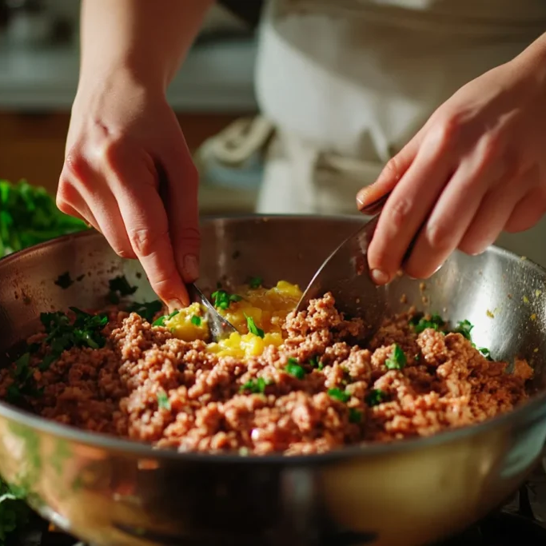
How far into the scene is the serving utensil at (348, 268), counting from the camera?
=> 27.3in.
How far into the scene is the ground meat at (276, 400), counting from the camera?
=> 24.1in.
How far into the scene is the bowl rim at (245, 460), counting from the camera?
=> 21.1in.
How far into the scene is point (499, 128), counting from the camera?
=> 24.2in.
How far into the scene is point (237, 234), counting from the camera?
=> 30.4in.
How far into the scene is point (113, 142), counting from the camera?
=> 27.2in.
